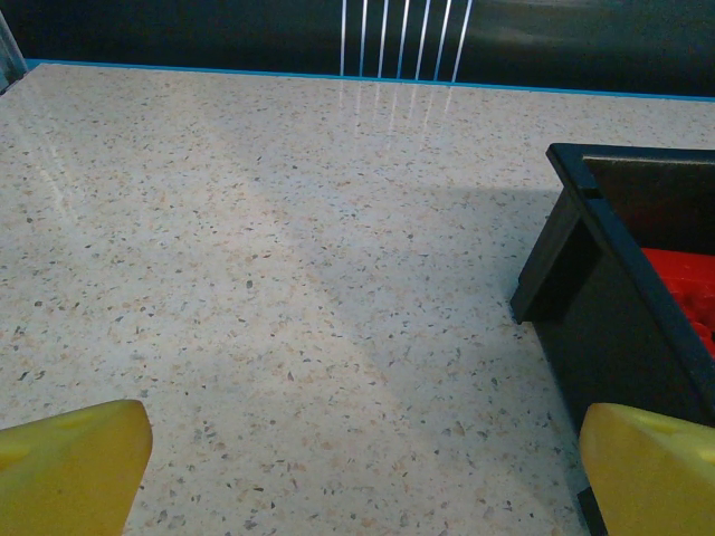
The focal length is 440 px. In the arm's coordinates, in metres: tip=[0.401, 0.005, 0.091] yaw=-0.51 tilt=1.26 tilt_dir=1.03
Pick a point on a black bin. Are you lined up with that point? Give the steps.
Black bin: pixel (619, 341)
Spot straight below the gripper: (344, 528)
Error right in the image: about 0.090 m
Error up in the image: about 0.046 m
Image right, in the arm's axes = (cos(yaw), sin(yaw)) = (cos(-0.51), sin(-0.51)) = (0.873, -0.488)
Image up, in the arm's axes = (-sin(yaw), cos(yaw)) = (0.488, 0.873)
Move = error right * image right + error up * image up = 0.090 * (0.873, -0.488) + 0.046 * (0.488, 0.873) = (0.101, -0.004) m
Target = tip + move = (0.401, 0.005) + (0.101, -0.004) = (0.502, 0.001) m
Length of the move = sqrt(0.101^2 + (-0.004)^2) = 0.101 m
Lined up (within 0.02 m)? 0.101 >= 0.02, so no
